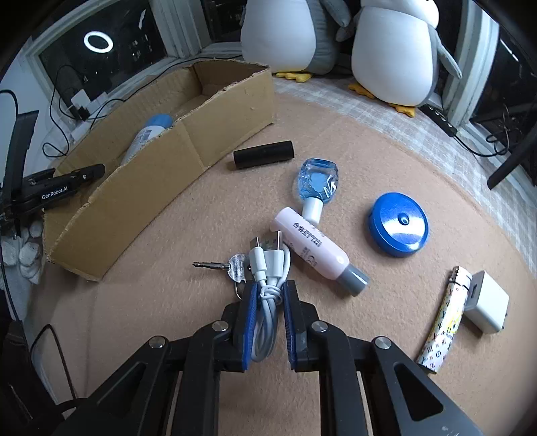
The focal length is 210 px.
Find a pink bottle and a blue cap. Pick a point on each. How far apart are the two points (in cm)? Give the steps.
Pink bottle: at (302, 238), depth ≈ 12.3 cm
Blue cap: at (398, 221), depth ≈ 12.6 cm
Offset in the image plane ≈ 7.2 cm
Depth offset = 12.6 - 12.3 = 0.3 cm
Straight-line distance = √(offset in the image plane² + depth offset²) = √(7.2² + 0.3²) = 7.2 cm
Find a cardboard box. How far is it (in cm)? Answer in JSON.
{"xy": [218, 103], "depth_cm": 13.4}
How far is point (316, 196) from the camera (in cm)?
14.4
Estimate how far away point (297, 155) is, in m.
0.179
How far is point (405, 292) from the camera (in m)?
0.117
